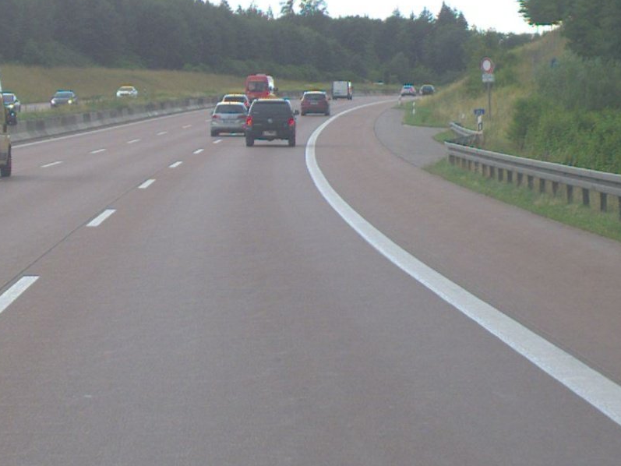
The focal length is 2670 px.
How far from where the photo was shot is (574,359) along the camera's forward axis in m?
17.0

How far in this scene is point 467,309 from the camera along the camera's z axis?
21.1m

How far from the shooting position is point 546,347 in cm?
1787

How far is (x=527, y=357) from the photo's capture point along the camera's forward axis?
17076 millimetres

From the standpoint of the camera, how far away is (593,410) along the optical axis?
14.1 metres

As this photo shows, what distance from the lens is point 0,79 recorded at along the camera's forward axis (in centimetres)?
5681

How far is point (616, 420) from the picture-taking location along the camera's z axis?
13.7 metres

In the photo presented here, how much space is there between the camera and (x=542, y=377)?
1582 centimetres
